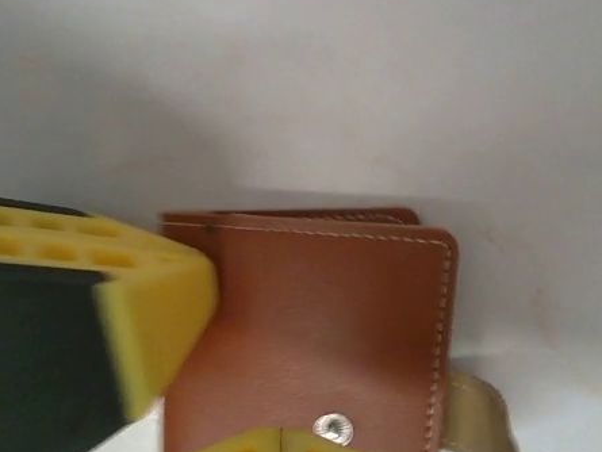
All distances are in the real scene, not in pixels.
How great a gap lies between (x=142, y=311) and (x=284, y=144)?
0.062m

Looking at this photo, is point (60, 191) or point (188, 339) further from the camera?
point (60, 191)

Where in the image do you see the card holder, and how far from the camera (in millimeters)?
(319, 325), 133 millimeters

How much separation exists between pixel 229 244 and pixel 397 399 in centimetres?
5.8

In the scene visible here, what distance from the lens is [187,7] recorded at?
15.4cm

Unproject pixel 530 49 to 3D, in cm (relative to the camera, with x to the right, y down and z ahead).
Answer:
(5.5, -4.2, 13.2)

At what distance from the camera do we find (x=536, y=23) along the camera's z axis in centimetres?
13.2

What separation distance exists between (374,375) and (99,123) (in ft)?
0.362

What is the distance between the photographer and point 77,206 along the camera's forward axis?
166 mm

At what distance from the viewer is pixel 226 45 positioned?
152 mm

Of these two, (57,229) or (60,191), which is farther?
(60,191)

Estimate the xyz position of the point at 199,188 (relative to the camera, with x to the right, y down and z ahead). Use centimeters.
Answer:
(-3.0, -1.1, 15.5)

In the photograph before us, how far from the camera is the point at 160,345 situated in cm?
11.9

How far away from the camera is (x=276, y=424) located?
0.447 feet

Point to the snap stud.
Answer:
(332, 428)

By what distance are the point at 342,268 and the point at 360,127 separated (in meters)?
0.039

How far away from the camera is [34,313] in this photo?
9.8 cm

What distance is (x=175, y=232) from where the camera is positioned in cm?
14.6
